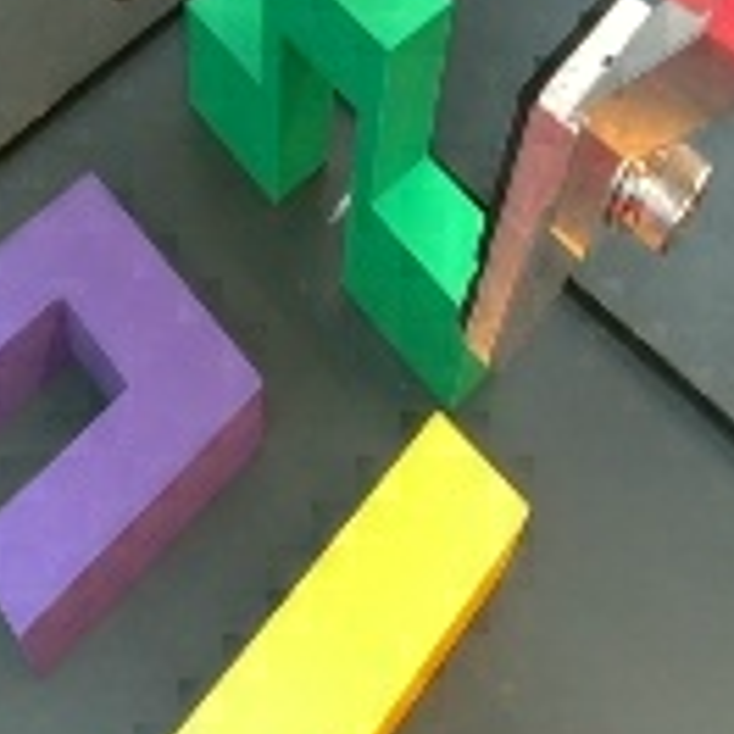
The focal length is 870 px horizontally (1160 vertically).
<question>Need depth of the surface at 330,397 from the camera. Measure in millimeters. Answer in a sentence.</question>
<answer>Relative to the camera, the surface at 330,397 sits at a depth of 331 mm.</answer>
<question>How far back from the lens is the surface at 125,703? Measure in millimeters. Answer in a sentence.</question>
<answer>The distance from the camera to the surface at 125,703 is 274 mm.</answer>
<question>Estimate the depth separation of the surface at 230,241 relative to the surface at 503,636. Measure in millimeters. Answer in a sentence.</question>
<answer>The additional distance from the camera to the surface at 230,241, beyond the surface at 503,636, is 56 mm.</answer>
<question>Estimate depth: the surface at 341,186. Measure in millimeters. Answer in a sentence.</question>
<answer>From where the picture was taken, the surface at 341,186 is about 376 mm away.</answer>
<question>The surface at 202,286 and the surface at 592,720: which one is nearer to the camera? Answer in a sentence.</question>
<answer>Between the surface at 592,720 and the surface at 202,286, the nearer to the camera turns out to be the surface at 592,720.</answer>
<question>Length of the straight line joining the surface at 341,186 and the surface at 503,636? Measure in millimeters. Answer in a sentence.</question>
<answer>The surface at 503,636 lies at a distance from the surface at 341,186 of about 156 mm.</answer>
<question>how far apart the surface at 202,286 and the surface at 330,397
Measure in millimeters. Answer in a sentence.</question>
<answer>A straight line from the surface at 202,286 to the surface at 330,397 would be 63 mm long.</answer>
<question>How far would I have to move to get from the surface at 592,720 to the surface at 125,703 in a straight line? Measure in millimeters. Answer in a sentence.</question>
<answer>In the real scene, the surface at 592,720 and the surface at 125,703 are separated by 148 mm, point to point.</answer>
